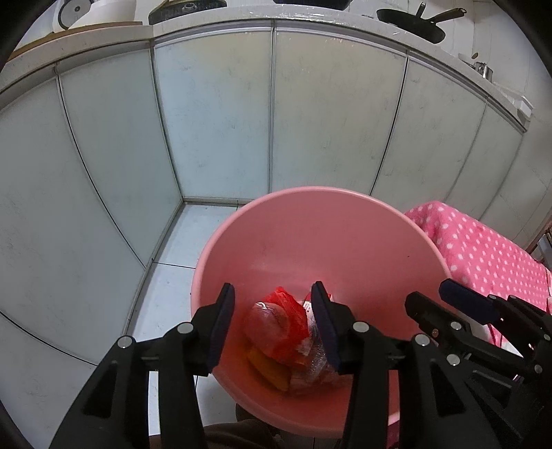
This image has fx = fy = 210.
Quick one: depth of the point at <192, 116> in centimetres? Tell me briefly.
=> About 58.4 centimetres from the camera.
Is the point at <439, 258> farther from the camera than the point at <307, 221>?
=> no
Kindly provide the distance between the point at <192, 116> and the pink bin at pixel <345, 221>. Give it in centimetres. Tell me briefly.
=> roughly 62.0 centimetres
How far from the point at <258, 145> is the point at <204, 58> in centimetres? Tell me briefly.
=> Roughly 34.7 centimetres.
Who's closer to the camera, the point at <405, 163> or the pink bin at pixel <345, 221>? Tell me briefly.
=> The pink bin at pixel <345, 221>, I think.
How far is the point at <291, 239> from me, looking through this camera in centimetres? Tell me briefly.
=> I'd estimate 24.8 centimetres.
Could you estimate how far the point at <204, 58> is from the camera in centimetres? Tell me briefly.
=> Depth: 43.5 centimetres.
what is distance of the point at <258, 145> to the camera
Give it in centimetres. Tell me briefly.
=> Estimated at 66.1 centimetres.
